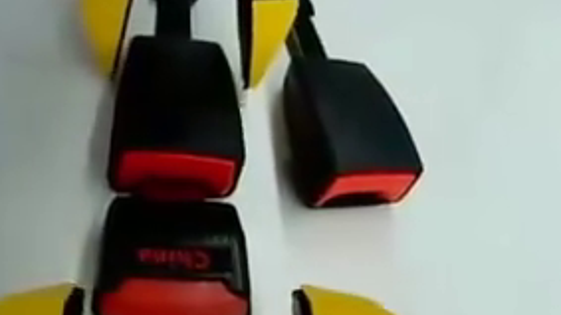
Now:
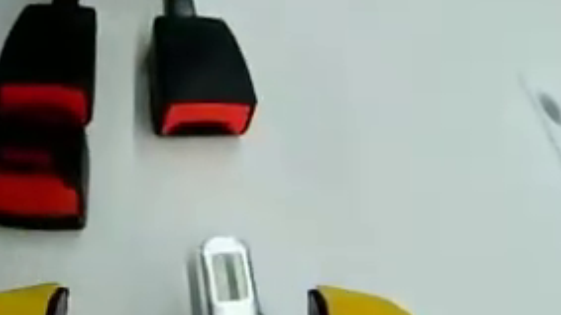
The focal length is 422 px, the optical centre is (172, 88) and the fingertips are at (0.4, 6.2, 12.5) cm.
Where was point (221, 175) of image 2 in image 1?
[378, 248]
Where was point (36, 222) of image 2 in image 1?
out of view
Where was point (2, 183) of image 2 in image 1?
[141, 291]
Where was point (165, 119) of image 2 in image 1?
[325, 191]
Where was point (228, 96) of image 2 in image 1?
[395, 163]
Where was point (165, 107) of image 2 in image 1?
[327, 180]
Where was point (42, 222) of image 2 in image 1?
out of view
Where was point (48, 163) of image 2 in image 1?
[199, 263]
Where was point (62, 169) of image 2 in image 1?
[219, 270]
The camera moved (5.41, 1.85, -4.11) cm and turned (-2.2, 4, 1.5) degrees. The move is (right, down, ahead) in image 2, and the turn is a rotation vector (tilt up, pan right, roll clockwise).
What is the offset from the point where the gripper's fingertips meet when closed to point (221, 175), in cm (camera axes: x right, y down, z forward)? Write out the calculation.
In image 1: (378, 248)
Lens distortion: too large to triangulate
Depth by eye ≈ 20.9 cm
Right of the camera = (x − centre x) × depth / focal length = (221 − 172) × 20.9 / 422 = 2.4 cm
Down from the camera = (y − centre y) × depth / focal length = (175 − 88) × 20.9 / 422 = 4.3 cm
From the fingertips = (right, down, depth) − fingertips = (2.4, 4.3, 20.9) − (0.4, 6.2, 12.5) = (2.0, -1.9, 8.4) cm
Is that point where the fingertips would close? no
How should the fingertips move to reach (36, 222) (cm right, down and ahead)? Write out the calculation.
In image 1: out of view, so can't triangulate
Depth by eye ≈ 16.6 cm
Right of the camera ≈ -5.8 cm
Down from the camera ≈ 5.7 cm
From the fingertips = (right, down, depth) − fingertips = (-5.8, 5.7, 16.6) − (0.4, 6.2, 12.5) = (-6.2, -0.5, 4.1) cm
Is that point where the fingertips would close? no
